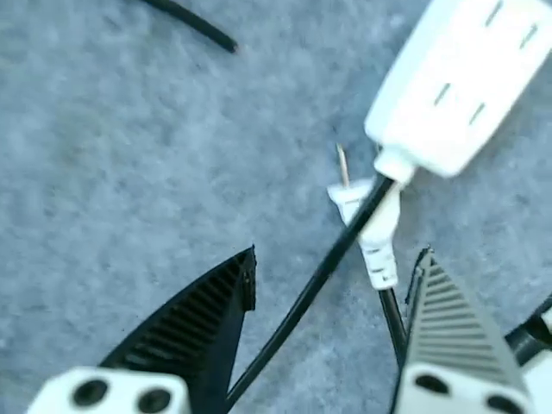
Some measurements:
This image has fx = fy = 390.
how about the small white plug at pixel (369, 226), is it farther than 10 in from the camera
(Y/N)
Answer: N
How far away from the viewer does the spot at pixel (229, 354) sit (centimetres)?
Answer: 10.6 cm
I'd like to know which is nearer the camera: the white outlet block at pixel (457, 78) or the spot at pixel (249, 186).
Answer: The white outlet block at pixel (457, 78)
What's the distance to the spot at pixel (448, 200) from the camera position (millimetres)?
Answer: 141 mm
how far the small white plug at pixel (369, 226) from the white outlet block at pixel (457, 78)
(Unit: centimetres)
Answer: 5.1 cm
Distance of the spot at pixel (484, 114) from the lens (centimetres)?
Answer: 11.0 cm
